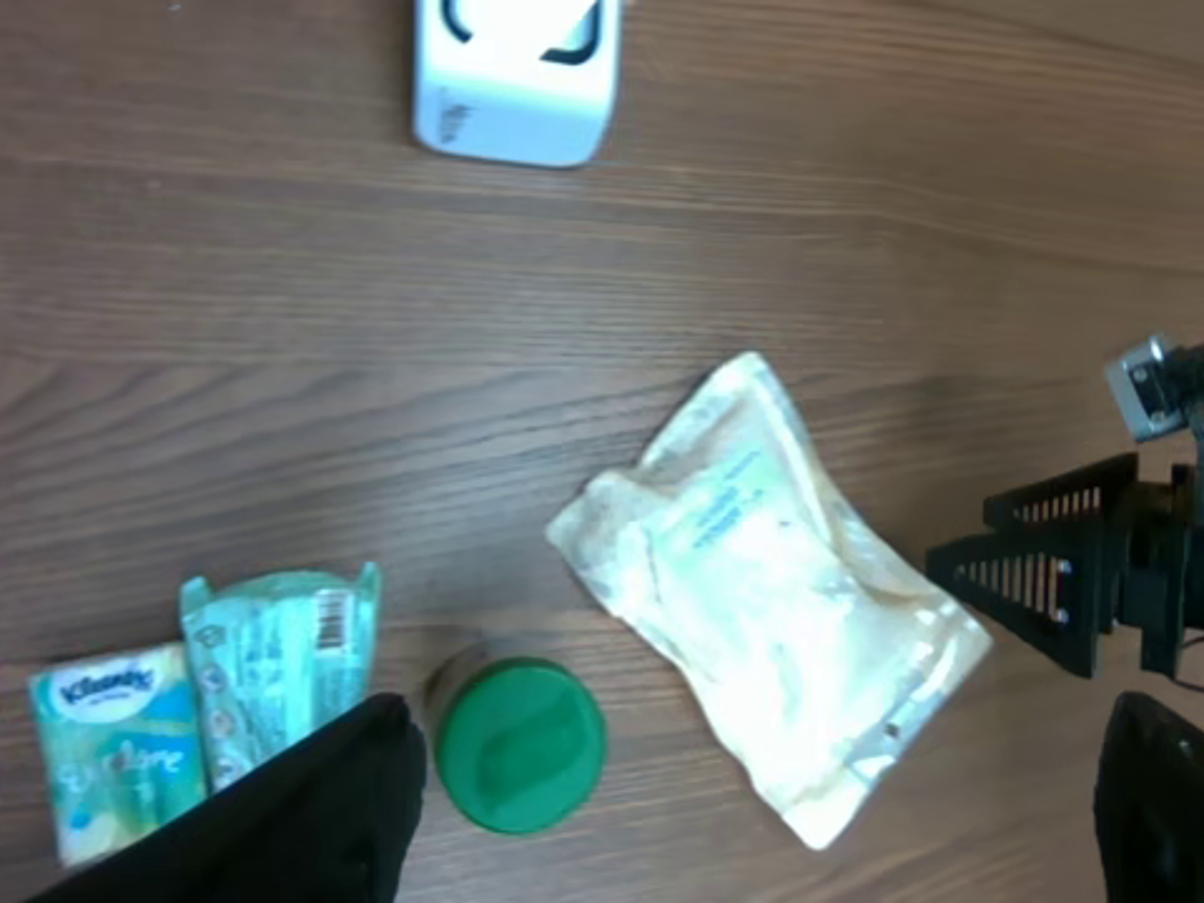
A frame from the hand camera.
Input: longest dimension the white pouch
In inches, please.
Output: Around 8.7 inches
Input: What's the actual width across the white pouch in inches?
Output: Around 5.0 inches
